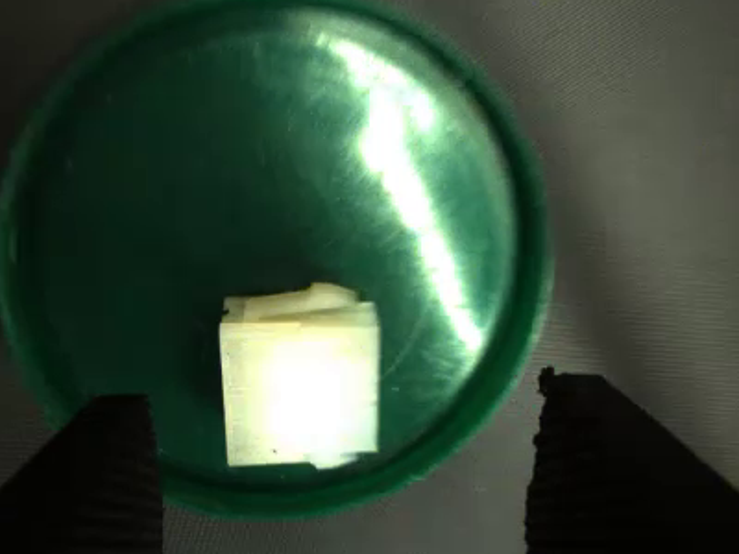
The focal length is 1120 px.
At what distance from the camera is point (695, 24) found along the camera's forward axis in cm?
18.3

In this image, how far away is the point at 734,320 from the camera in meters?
0.202

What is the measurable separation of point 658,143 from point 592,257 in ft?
0.072

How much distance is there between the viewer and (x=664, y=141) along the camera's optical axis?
189 millimetres

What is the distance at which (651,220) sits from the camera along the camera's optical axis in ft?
0.635

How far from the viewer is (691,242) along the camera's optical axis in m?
0.196

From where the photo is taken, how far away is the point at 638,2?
18.1cm

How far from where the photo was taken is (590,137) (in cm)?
18.8

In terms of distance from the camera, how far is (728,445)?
21.0 centimetres

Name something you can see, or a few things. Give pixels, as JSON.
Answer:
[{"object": "white terminal", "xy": [296, 383]}, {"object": "green lid", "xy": [98, 157]}]

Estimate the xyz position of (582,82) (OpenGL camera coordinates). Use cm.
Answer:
(3.5, 3.2, -18.4)

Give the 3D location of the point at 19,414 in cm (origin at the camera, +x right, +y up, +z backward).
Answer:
(-6.0, -2.4, -19.3)
